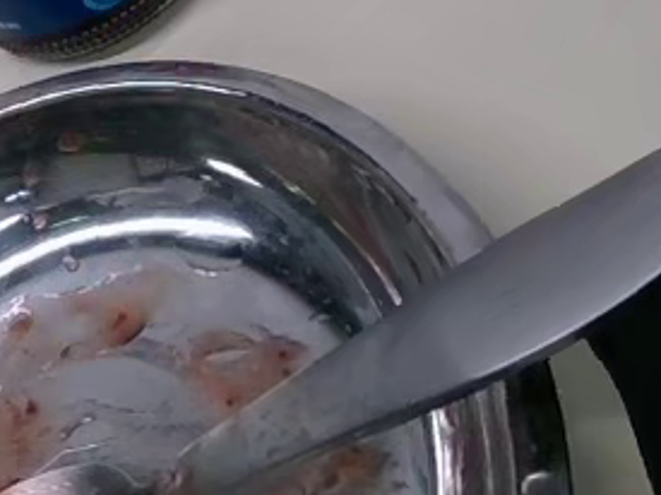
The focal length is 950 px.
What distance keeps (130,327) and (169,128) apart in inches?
1.42

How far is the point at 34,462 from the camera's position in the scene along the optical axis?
0.157 m

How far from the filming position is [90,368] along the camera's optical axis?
6.42 inches

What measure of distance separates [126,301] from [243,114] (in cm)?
4.0

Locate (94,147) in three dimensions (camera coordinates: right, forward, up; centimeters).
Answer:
(-4.4, 17.3, 1.9)

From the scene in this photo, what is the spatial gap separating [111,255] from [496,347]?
0.102 meters

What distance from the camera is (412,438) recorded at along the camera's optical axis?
132 millimetres

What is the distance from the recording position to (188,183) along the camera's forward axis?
17.0cm

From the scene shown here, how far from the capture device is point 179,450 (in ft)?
0.490

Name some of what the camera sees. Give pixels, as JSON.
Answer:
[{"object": "spoon", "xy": [368, 388]}]

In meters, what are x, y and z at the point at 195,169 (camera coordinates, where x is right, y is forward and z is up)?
(-0.024, 0.168, 0.014)

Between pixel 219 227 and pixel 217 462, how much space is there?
0.048m

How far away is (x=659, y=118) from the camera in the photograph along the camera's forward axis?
160mm

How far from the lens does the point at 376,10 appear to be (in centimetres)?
19.1

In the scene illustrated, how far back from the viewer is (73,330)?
168 millimetres
